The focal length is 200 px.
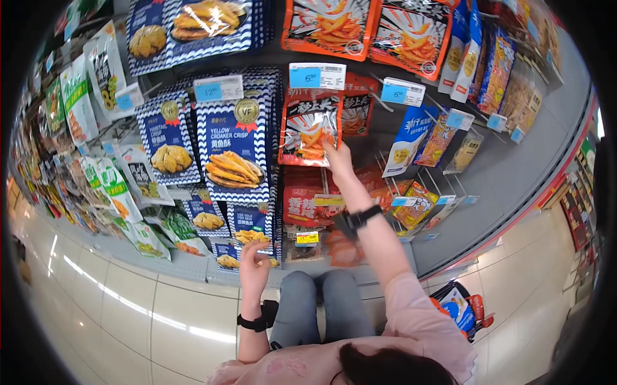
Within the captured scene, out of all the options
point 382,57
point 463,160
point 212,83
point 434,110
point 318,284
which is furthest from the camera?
point 318,284

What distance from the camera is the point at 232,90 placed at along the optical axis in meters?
0.263

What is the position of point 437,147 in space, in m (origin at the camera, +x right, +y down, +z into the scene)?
(0.436, -0.135, 0.553)

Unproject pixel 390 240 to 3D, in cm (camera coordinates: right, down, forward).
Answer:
(15.1, 9.9, 33.4)

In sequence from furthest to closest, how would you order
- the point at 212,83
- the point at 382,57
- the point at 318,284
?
the point at 318,284 > the point at 382,57 > the point at 212,83

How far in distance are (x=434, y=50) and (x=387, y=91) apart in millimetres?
156

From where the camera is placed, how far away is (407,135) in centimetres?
44.9

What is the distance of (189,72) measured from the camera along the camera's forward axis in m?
0.491

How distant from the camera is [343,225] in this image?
0.418m

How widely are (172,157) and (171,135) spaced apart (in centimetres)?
5.7

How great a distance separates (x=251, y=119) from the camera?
34.1 cm

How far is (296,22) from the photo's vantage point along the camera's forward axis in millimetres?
247

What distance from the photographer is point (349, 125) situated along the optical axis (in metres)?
0.631

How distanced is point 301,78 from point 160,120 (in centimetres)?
34.6

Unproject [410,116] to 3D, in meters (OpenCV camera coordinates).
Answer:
(0.248, -0.172, 0.411)

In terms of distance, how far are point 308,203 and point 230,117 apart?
1.295 feet

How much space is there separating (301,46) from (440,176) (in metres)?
1.084

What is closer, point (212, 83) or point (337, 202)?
point (212, 83)

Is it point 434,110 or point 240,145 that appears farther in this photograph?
point 434,110

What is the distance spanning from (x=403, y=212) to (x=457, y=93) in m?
0.610

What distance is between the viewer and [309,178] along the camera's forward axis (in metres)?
0.633

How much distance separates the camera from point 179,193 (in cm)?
48.3

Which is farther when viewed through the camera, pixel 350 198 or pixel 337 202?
pixel 337 202
